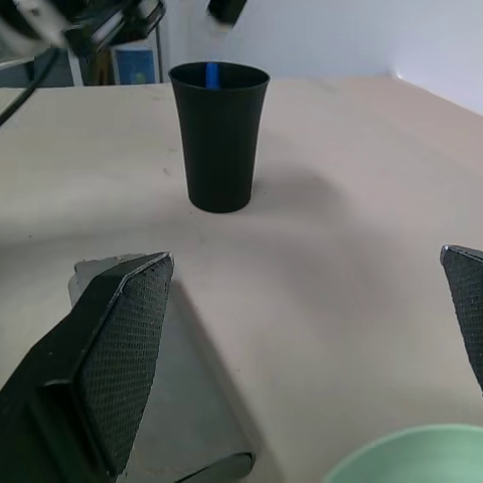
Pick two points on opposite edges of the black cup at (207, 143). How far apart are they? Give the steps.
Real size ≈ 13.0 cm
Opposite edges: (197, 208), (221, 62)
Apparent size = sqrt((221 - 197)^2 + (208 - 62)^2) = 148 px
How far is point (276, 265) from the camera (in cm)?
30.9
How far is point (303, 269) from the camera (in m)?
0.31
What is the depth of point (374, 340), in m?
0.25
